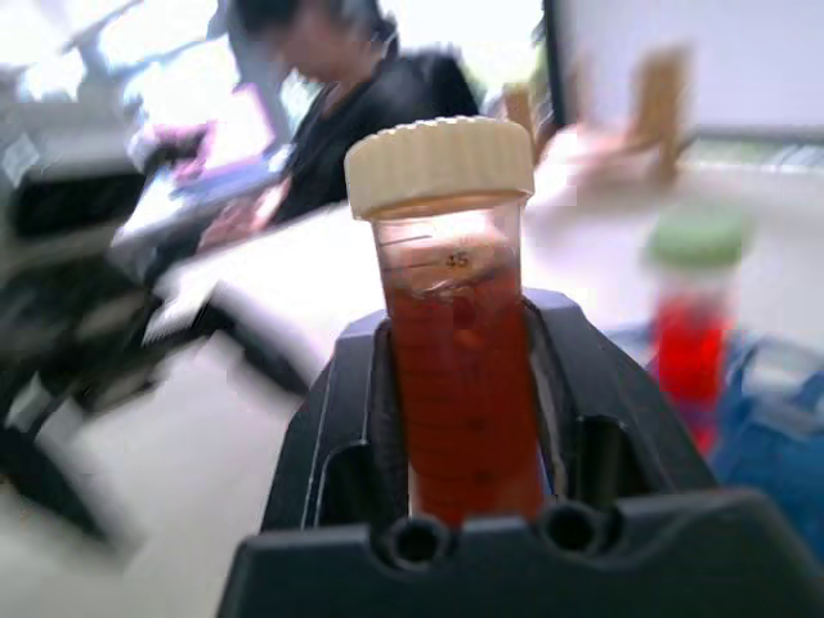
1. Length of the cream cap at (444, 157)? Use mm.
32 millimetres
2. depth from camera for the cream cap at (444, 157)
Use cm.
7.8 centimetres
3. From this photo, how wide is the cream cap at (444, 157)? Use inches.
0.5 inches
